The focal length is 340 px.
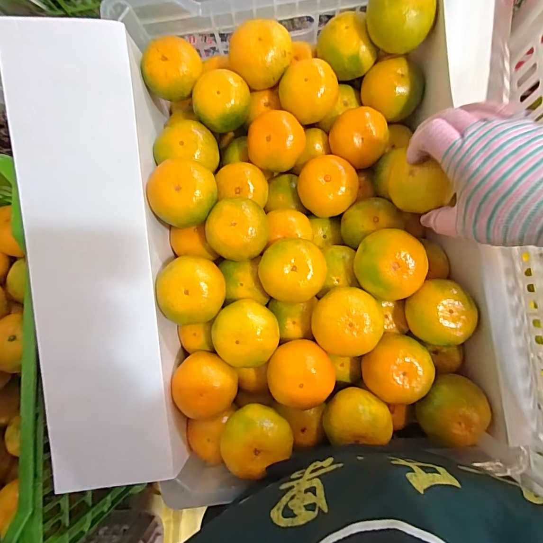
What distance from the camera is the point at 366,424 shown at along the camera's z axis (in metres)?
0.321

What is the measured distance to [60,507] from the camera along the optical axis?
1.309 feet

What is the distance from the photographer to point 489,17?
1.113ft

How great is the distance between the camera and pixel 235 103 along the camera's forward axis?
371mm

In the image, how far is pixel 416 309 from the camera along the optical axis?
33.8 centimetres

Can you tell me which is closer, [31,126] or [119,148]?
[31,126]

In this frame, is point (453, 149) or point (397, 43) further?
point (397, 43)

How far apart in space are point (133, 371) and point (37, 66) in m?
0.313

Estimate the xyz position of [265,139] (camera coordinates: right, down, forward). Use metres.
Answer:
(-0.006, -0.143, 0.369)

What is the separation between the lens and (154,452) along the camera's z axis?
0.330m

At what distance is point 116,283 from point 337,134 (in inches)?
11.14

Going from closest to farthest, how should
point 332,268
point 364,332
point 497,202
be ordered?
point 497,202, point 364,332, point 332,268

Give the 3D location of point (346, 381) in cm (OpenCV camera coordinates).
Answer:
(8.1, 11.9, 36.9)

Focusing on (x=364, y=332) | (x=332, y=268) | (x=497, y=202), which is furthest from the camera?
(x=332, y=268)

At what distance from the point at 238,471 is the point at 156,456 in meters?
0.080

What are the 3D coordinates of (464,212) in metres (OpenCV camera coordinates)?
(0.152, -0.046, 0.268)

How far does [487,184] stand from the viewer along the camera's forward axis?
0.245m

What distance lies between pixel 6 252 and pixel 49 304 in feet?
0.557

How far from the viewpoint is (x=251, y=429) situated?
322 mm

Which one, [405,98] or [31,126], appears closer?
[31,126]

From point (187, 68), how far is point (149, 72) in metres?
0.043

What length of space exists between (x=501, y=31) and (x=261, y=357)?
0.418 metres

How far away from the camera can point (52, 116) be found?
1.147 feet
